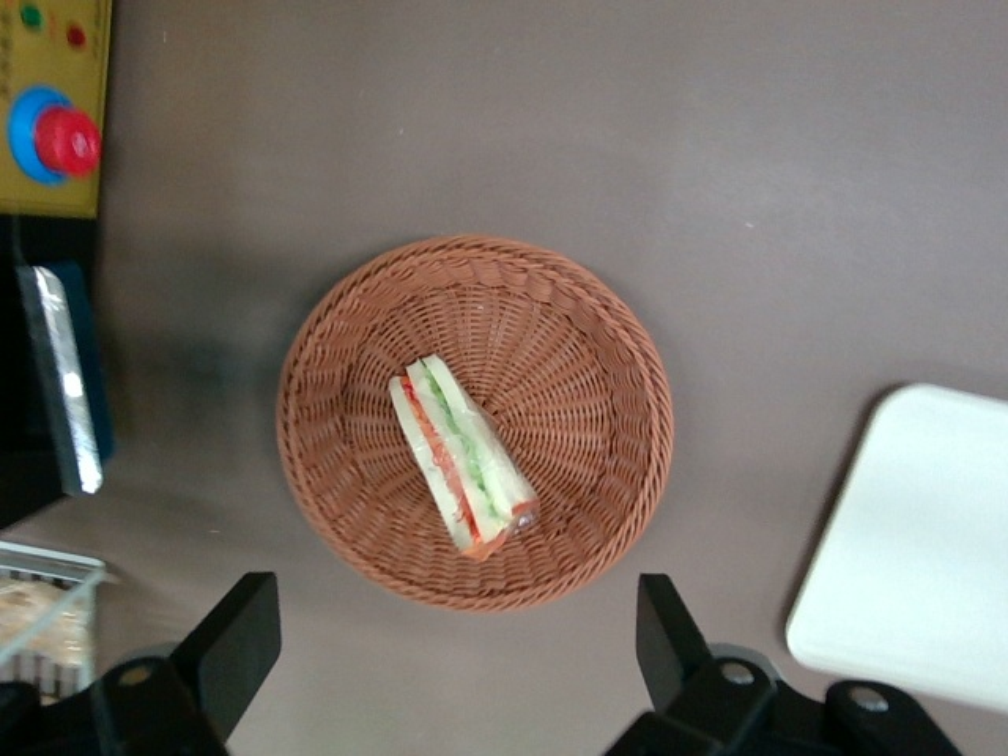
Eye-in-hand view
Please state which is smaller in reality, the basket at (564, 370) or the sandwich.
sandwich
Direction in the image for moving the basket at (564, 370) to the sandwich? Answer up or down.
down
